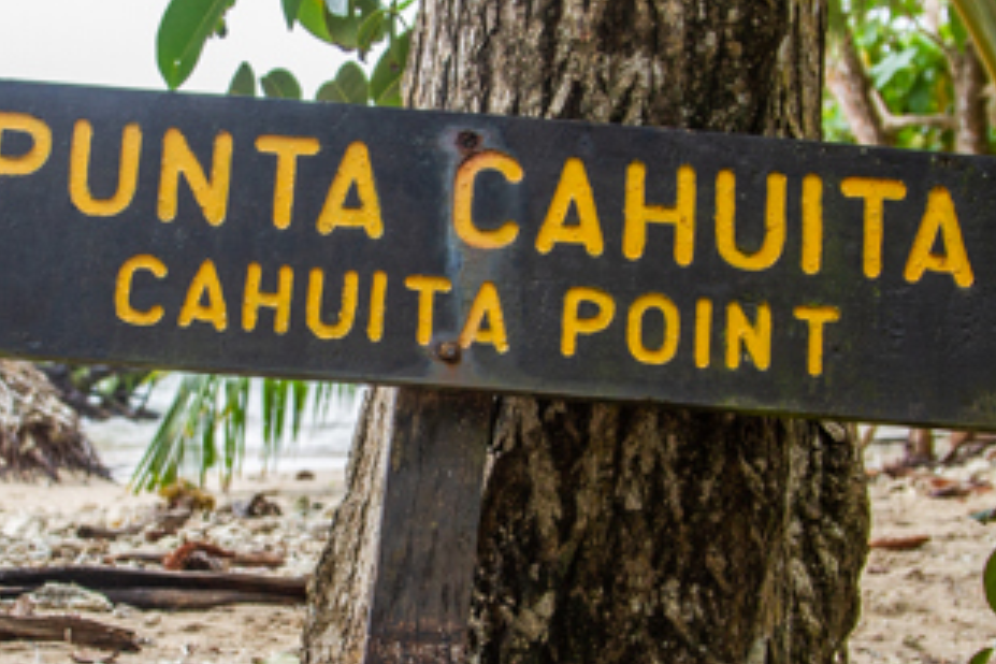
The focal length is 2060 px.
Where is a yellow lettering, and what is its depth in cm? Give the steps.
Location: (875, 217)
Endpoints: (875, 182), (875, 278)
Span in pixels = 278 − 182 = 96 px
True span ≈ 6.9 cm
Depth = focal length × true span ÷ span in pixels = 2060 × 6.9 ÷ 96 = 148.1 cm
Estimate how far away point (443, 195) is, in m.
1.480
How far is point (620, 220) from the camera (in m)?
1.475
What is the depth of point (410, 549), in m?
1.486
